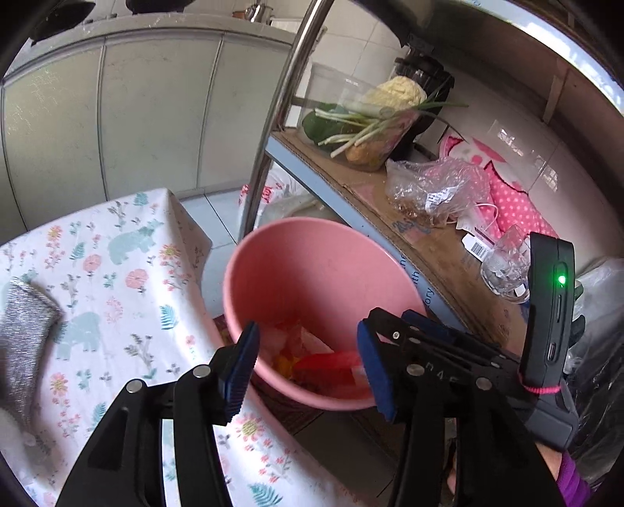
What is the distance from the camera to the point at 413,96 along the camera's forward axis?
31.1cm

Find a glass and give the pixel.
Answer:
(502,264)

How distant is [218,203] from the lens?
100.1cm

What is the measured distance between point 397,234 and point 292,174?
0.22 m

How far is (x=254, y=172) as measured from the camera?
19.61 inches

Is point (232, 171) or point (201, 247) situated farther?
point (232, 171)

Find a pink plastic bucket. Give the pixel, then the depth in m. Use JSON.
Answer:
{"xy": [312, 273], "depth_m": 0.353}

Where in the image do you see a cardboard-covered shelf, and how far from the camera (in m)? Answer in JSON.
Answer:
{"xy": [448, 254], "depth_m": 0.309}

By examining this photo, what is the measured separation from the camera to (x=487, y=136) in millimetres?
416

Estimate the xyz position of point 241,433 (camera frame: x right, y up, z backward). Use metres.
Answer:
(-0.046, -0.114, -0.130)

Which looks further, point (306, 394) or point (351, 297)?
point (351, 297)

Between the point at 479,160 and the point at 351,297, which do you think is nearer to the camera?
the point at 351,297

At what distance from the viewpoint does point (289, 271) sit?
1.087ft

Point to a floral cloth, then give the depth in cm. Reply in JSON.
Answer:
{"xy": [116, 273], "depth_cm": 17.3}

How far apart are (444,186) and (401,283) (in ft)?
0.48

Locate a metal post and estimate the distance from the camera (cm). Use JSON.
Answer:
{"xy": [280, 116], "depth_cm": 40.6}

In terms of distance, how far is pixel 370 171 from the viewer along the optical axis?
415mm

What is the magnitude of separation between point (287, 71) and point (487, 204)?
465 millimetres

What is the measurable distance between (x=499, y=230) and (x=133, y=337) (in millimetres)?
597

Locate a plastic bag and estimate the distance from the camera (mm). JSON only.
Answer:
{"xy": [436, 190], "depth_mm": 282}

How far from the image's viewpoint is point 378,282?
1.063ft

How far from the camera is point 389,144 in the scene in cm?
37.9

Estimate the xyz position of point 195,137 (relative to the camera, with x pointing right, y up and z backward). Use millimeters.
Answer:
(-426, 477, -733)
